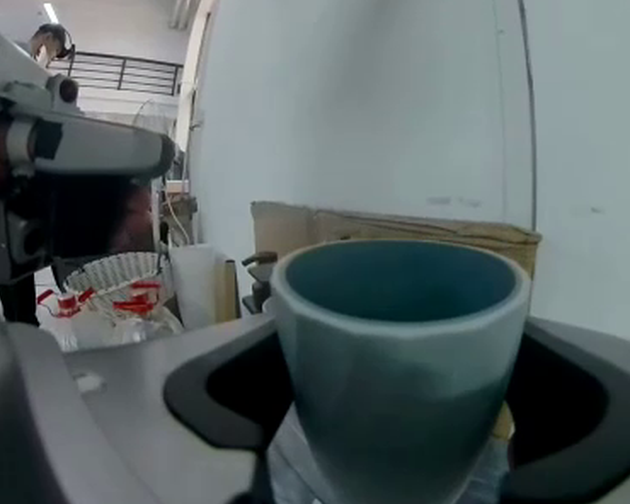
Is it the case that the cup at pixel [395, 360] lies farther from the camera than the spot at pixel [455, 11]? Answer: no
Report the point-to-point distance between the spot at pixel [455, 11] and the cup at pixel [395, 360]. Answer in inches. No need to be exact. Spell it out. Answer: fourteen inches
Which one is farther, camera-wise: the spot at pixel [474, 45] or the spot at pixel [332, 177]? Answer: the spot at pixel [332, 177]
